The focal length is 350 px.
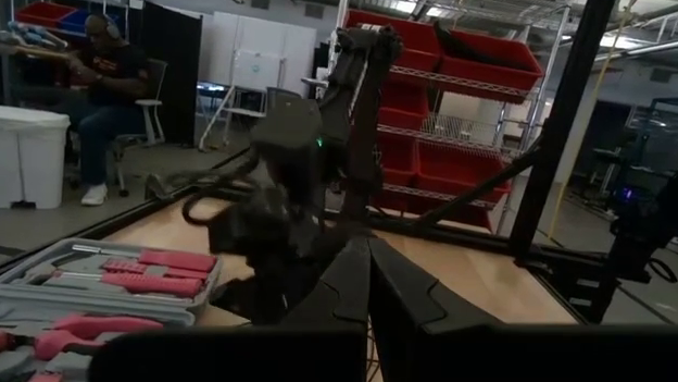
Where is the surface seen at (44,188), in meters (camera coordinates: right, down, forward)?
(-1.942, -0.014, 2.294)

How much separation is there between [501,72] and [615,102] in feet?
12.394

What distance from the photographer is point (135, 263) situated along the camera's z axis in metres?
0.435

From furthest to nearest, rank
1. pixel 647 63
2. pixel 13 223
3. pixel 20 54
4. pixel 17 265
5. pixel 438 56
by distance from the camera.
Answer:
pixel 647 63
pixel 20 54
pixel 13 223
pixel 438 56
pixel 17 265

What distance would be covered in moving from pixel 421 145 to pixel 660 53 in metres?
4.238

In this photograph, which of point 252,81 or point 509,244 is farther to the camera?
point 252,81

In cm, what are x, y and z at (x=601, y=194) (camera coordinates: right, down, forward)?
(341.9, 4.3, 454.3)

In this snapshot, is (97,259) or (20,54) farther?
(20,54)

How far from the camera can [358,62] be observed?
47.7 cm

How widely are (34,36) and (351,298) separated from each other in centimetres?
416.9

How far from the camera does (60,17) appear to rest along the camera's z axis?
362.0 centimetres

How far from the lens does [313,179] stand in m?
0.340

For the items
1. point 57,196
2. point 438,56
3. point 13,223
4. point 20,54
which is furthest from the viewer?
point 20,54

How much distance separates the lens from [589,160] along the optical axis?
4.569 metres

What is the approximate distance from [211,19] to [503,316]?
4.630m

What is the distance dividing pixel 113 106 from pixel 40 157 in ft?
1.825

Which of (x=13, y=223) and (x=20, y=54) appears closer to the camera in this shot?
(x=13, y=223)

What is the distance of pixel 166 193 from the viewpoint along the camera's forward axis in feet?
2.271

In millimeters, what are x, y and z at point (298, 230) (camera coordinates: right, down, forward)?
(-37, 36, 322)

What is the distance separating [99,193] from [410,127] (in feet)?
7.231

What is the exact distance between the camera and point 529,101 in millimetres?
1972

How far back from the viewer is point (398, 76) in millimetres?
1841

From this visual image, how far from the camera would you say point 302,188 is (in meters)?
0.340
